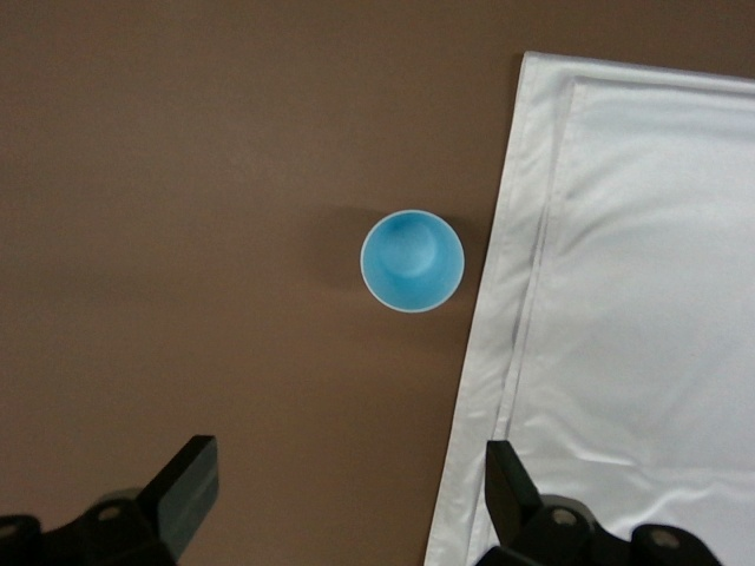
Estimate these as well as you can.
Prompt: Suppose a robot must pull the cloth @ (637,318), not push it, so it ends up further off-centre in the image. Which side of the cloth @ (637,318) should the gripper hold, right or left?
Response: Right

Prompt: If the camera were level and pointing due south, would the cloth @ (637,318) be toward the west or east?
Response: West

